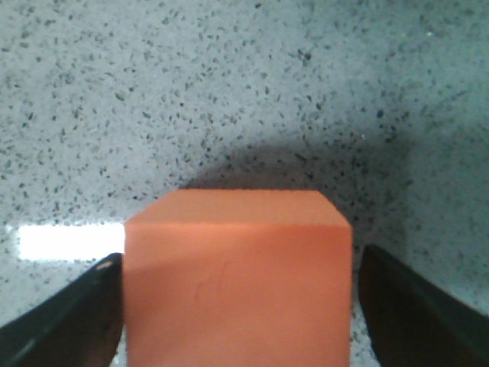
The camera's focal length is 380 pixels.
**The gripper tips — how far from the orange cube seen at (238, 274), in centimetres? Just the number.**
2.0

